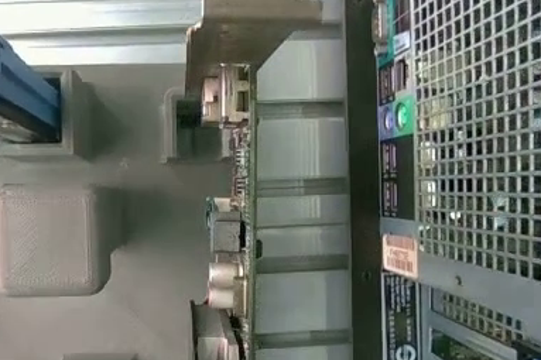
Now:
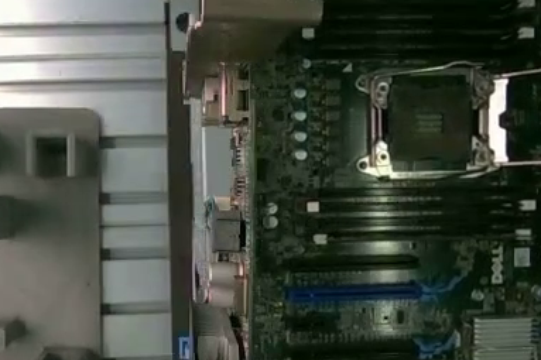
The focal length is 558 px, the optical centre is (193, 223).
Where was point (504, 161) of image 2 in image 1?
out of view
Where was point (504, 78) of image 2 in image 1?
out of view
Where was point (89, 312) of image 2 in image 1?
hidden
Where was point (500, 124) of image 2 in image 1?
out of view
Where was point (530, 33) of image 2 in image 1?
out of view
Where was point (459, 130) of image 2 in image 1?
out of view
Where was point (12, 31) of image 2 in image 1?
out of view
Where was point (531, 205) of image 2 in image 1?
out of view
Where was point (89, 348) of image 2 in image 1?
out of view
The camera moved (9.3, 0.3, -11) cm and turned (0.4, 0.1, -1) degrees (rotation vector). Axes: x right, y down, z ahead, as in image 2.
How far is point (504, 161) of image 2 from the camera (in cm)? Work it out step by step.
In image 1: out of view, so can't triangulate
Depth ≈ 37.3 cm
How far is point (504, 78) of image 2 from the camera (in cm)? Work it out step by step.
In image 1: out of view, so can't triangulate
Depth ≈ 37.0 cm
